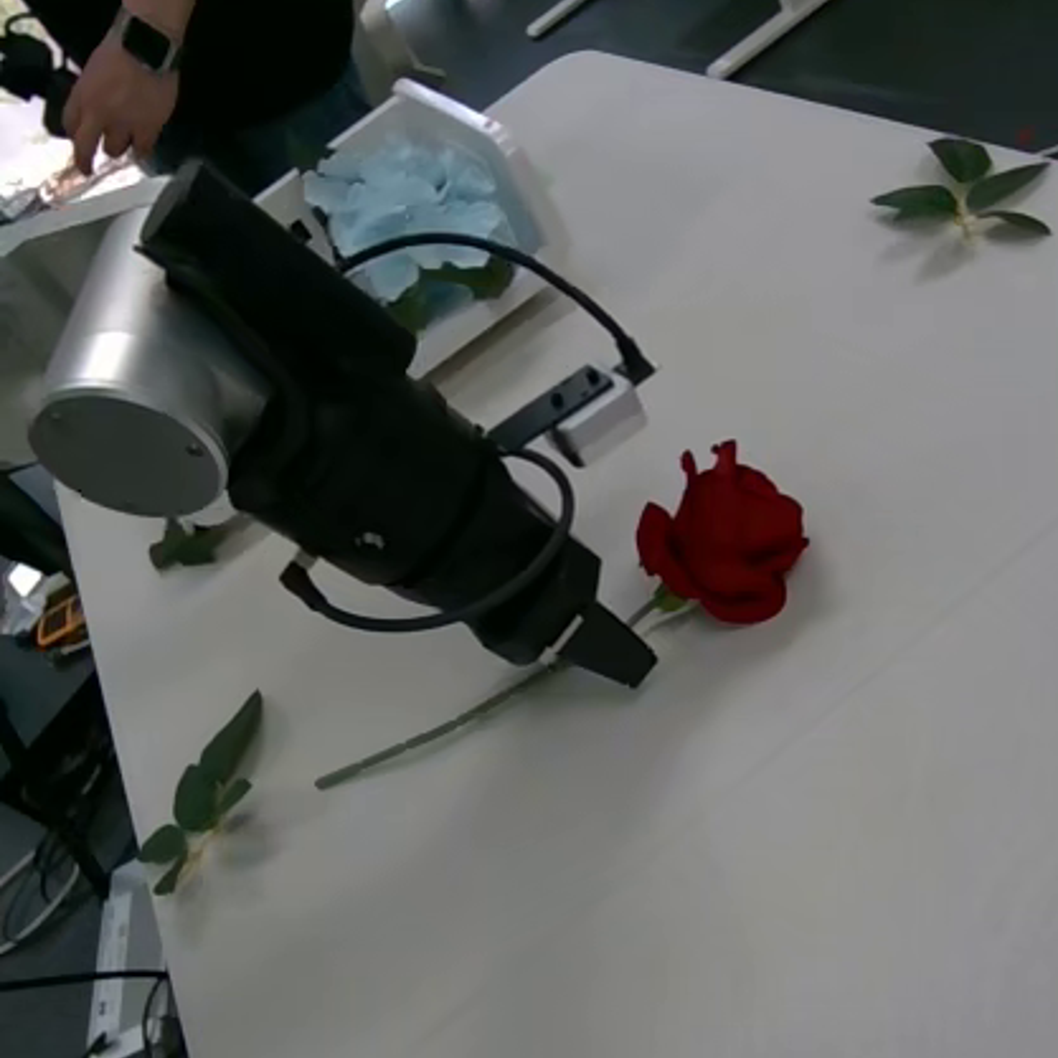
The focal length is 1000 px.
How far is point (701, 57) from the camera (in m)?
2.70
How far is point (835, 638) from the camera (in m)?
0.48
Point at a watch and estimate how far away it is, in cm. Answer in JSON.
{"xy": [150, 46], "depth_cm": 103.8}
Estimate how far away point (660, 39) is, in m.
2.87
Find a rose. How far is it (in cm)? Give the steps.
Pixel: (734, 541)
Edge pixels: (683, 600), (769, 480)
Size in the image = √((769 − 683)² + (600 − 480)²) = 148 px
True size ≈ 7.4 cm
Distance from the camera = focal length × true size / size in the image = 1000 × 7.4 / 148 = 50.0 cm
